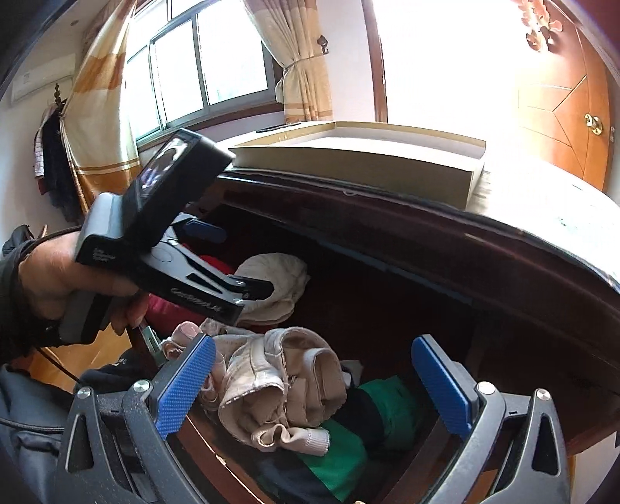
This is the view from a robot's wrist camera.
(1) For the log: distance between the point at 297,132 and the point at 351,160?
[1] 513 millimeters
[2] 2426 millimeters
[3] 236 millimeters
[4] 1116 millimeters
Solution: 3
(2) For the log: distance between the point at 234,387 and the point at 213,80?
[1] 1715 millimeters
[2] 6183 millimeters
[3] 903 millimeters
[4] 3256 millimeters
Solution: 1
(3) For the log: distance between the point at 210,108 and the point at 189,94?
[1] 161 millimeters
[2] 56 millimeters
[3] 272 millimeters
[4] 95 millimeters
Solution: 3
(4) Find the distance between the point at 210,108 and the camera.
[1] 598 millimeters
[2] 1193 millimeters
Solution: 2
